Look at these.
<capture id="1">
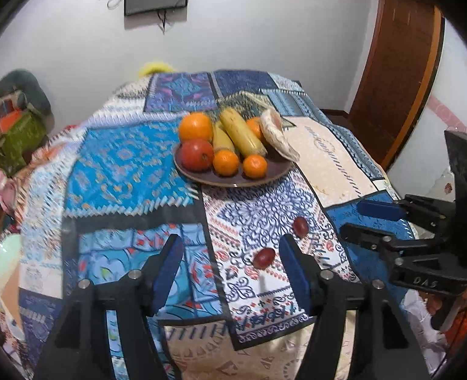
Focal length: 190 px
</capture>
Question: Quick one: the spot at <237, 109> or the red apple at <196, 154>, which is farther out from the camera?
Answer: the spot at <237, 109>

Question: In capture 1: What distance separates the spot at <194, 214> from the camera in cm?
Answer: approx. 23.1 centimeters

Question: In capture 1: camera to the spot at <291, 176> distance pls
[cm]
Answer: approx. 29.0 centimeters

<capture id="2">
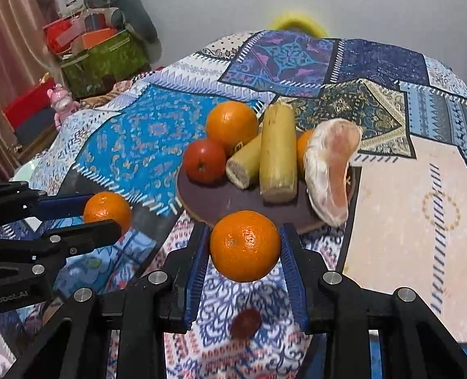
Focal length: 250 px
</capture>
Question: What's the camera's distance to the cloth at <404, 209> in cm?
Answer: approx. 22.0 centimeters

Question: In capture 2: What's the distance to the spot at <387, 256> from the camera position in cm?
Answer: approx. 19.4 centimeters

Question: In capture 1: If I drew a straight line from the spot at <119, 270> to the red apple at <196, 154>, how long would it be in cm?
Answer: approx. 17.8 centimeters

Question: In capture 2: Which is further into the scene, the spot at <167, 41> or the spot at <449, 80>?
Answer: the spot at <167, 41>

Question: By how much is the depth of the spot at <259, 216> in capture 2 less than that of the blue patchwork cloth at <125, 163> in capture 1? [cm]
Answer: 15.9 centimeters

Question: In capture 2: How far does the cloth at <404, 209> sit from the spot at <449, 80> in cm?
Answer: approx. 36.6 centimeters

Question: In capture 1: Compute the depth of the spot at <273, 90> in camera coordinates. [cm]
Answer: approx. 53.1 centimeters

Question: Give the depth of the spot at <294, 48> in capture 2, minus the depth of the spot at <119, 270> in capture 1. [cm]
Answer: 32.4 centimeters

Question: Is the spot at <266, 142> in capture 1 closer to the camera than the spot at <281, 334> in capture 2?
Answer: no

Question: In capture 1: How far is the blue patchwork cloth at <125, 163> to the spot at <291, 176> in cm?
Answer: approx. 27.5 centimeters

